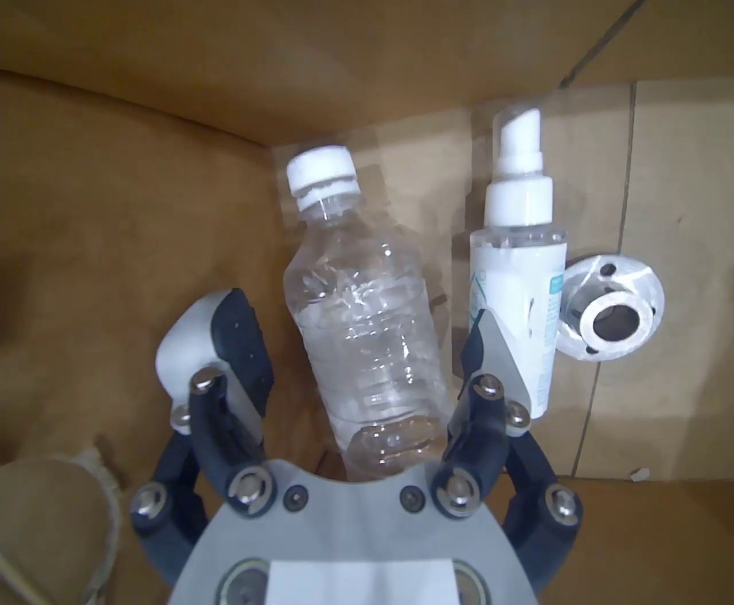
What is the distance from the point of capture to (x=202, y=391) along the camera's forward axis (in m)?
0.073

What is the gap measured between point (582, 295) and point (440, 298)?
6.8cm

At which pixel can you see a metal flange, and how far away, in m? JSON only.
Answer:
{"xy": [610, 325], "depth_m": 0.129}

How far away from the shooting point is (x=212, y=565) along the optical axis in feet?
0.159

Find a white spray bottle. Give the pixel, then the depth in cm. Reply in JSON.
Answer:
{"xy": [516, 270], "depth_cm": 11.2}

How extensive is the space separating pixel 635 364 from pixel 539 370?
75 mm

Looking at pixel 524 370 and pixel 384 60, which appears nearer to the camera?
pixel 384 60

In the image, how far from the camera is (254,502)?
0.179 feet

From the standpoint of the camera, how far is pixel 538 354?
11.9 centimetres

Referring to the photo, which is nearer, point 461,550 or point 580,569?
point 461,550

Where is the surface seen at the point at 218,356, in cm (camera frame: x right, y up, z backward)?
(-4.1, -1.5, -8.0)

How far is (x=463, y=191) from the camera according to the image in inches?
5.48

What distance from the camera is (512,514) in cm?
6.7

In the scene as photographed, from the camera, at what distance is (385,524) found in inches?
2.05

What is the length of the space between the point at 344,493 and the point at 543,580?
0.150ft

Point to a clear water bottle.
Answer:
[344,277]

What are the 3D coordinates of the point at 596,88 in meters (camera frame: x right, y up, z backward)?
(0.107, 0.097, -0.111)

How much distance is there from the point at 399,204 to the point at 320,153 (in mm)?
56

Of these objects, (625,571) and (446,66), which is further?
(625,571)

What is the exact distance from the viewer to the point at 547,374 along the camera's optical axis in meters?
0.124
